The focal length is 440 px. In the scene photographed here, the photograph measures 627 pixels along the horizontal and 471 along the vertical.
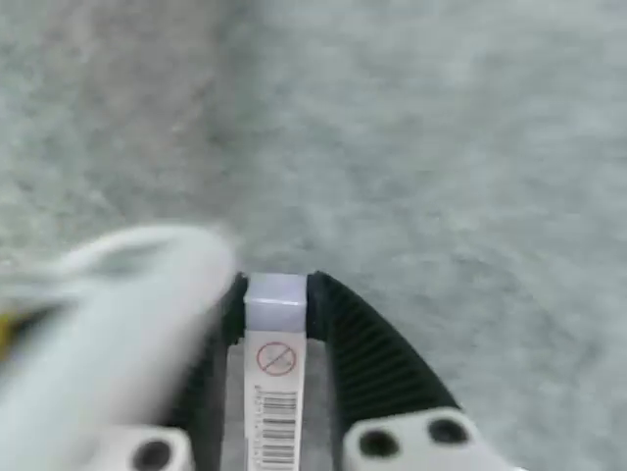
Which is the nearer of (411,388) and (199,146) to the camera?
(411,388)

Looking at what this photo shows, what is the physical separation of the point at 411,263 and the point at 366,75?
5.2 cm

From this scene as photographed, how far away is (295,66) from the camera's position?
0.11 metres

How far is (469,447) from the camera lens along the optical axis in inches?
2.88

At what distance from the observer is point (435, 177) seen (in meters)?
0.12

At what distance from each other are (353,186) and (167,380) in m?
0.07

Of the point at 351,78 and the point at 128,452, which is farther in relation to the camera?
the point at 351,78

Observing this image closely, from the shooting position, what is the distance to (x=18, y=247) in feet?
0.42

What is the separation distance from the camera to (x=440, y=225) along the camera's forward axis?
0.12 m

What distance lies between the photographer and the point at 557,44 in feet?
0.35

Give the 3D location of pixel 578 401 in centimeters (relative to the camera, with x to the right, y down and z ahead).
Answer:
(8.2, 5.2, 13.5)

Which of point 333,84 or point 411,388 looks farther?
point 333,84

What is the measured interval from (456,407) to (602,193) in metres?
0.07

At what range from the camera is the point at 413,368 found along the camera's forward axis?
9.6cm

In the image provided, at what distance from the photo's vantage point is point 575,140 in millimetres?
113

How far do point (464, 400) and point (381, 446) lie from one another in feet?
0.23

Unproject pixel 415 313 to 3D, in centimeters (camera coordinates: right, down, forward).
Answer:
(3.1, 2.4, 12.9)

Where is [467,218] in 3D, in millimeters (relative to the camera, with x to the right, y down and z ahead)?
(43, -3, 120)

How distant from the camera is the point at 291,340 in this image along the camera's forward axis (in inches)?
4.87

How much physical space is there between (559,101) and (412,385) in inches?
3.07

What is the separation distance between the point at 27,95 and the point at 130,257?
1.92 inches
